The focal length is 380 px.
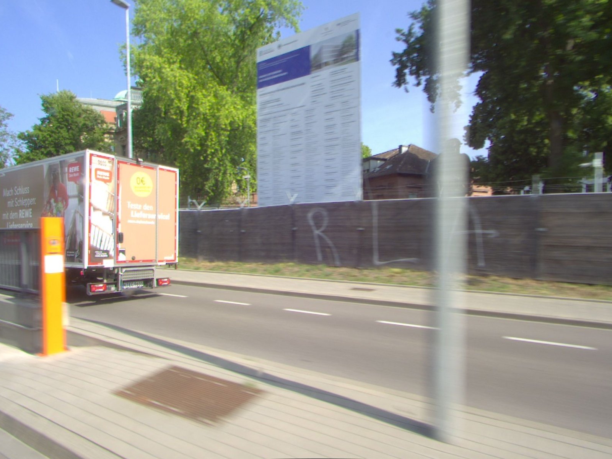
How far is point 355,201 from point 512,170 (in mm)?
21730

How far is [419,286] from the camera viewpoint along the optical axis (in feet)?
30.6

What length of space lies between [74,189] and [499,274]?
33.1 ft

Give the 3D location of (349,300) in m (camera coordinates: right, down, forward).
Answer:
(0.99, 1.53, 8.40)

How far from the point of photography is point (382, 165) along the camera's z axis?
4248 cm

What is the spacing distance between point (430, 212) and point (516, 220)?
222 centimetres

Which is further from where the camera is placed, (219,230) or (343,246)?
(219,230)

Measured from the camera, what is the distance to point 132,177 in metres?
8.02

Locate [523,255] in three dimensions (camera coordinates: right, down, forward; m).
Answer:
(5.53, 0.64, 9.41)

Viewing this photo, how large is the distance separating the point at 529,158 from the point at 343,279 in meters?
24.4

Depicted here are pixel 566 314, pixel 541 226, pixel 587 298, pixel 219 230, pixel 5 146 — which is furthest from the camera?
pixel 5 146

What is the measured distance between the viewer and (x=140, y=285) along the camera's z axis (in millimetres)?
8050

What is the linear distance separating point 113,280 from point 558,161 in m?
16.5

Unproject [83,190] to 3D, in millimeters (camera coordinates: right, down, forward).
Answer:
(-4336, -726, 7459)

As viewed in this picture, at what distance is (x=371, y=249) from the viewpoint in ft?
38.2

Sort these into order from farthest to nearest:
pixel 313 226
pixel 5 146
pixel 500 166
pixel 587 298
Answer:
1. pixel 5 146
2. pixel 500 166
3. pixel 313 226
4. pixel 587 298

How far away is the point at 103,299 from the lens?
8.39 m

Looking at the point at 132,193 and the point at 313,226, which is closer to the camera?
the point at 132,193

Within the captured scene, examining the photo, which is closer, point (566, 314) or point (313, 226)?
point (566, 314)

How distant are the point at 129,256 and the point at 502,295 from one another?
798 centimetres

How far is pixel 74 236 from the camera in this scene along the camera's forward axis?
755 centimetres

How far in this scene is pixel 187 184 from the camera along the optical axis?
8982 mm

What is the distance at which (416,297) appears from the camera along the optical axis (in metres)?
8.28
